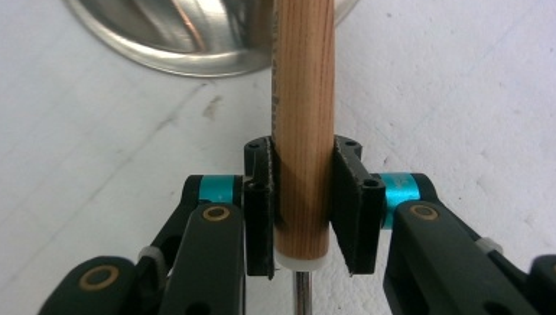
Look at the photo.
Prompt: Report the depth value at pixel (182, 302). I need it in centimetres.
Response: 4.7 cm

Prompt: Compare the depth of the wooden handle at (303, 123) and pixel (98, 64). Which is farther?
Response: Pixel (98, 64)

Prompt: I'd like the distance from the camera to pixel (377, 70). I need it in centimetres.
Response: 12.8 cm

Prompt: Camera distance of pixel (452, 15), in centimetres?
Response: 12.7 cm

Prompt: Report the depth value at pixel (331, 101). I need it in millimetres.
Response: 88 mm

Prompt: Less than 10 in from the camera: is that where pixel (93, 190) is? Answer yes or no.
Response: Yes

